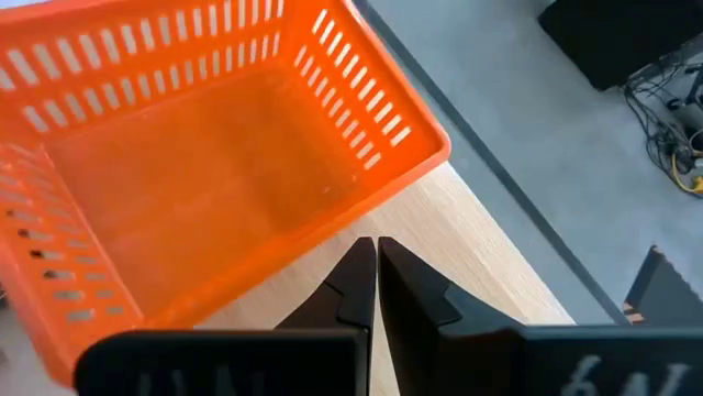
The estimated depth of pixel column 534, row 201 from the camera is 154.6 cm.
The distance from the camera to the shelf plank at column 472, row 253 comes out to 37.0 cm.
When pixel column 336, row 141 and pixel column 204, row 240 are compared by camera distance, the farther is pixel column 336, row 141.
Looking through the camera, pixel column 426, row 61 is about 159.1 cm away.
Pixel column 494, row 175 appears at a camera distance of 152.6 cm.
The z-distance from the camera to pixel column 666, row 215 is 184.7 cm.
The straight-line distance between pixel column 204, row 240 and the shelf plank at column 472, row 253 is 25.7 cm.
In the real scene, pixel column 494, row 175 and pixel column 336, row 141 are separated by 134.8 cm, point to point.
